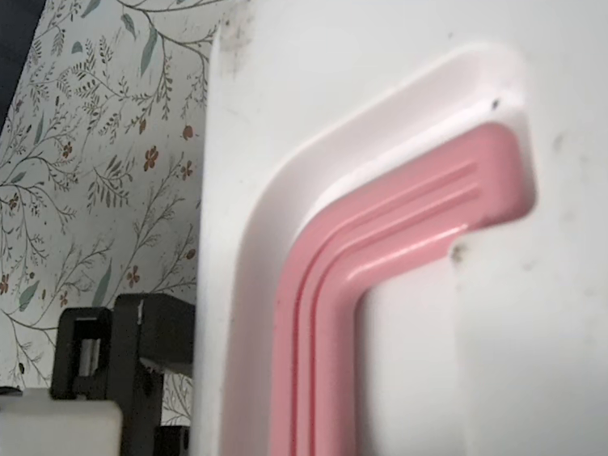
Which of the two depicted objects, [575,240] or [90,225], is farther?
[90,225]

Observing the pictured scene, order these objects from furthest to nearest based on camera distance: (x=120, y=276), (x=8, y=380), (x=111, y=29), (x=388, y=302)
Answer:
1. (x=111, y=29)
2. (x=8, y=380)
3. (x=120, y=276)
4. (x=388, y=302)

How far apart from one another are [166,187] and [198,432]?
272 mm

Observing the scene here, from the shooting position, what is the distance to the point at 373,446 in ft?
0.308

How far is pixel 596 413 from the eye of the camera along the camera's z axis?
6.9cm

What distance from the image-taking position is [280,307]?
111mm

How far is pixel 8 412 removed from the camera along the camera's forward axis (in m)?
0.093

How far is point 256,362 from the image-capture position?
0.113 m

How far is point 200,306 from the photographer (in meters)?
0.123

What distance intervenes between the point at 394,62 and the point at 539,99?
0.095 feet

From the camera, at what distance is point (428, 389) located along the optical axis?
0.091m

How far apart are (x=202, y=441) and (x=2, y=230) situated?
1.598ft

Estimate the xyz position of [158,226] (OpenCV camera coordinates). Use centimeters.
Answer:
(-9.6, 0.1, 36.3)

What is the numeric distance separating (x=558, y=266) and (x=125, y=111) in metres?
0.401

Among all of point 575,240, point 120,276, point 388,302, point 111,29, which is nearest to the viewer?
point 575,240

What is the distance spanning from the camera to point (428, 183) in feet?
0.313

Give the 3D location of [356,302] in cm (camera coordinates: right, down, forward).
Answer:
(1.0, 1.4, 10.4)

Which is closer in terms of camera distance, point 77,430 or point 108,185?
point 77,430

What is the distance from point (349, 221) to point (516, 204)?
0.032 m

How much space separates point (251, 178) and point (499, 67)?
0.180 feet

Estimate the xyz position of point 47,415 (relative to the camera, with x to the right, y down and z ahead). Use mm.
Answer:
(-45, 31, 95)

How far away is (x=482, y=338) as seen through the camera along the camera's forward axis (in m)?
0.081

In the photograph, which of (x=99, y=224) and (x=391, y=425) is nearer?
(x=391, y=425)
